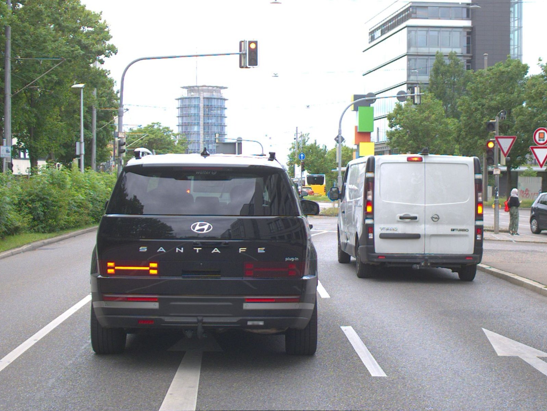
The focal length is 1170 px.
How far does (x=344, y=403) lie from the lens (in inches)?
316

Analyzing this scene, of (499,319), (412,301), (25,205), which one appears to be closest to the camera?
(499,319)

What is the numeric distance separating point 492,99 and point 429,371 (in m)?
71.6

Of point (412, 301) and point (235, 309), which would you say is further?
point (412, 301)

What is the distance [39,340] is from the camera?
1092 centimetres

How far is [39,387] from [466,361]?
3.69 meters

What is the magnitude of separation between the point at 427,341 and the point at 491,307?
3.50 m

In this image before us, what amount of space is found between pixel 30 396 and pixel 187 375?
141cm

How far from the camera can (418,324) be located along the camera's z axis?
12.4 m

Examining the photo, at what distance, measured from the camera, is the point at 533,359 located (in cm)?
1014

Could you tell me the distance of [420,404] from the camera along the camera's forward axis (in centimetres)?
803

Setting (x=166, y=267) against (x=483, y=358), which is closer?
(x=166, y=267)

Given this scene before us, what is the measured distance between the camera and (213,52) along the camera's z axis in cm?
4167

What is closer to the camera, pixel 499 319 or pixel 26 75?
pixel 499 319

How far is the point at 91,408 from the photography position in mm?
7755

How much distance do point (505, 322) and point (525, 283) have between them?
485cm

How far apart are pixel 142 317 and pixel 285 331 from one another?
1080 mm

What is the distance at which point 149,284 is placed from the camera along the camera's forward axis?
28.5ft

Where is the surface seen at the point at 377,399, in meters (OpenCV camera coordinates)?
(0.72, 1.34, 8.17)

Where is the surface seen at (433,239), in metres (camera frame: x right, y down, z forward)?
(2.36, 0.50, 17.32)

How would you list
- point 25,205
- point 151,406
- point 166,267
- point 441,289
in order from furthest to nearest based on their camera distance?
point 25,205
point 441,289
point 166,267
point 151,406

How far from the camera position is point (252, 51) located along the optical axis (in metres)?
41.6

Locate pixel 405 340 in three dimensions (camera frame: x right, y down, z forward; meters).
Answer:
(1.27, 1.29, 11.28)
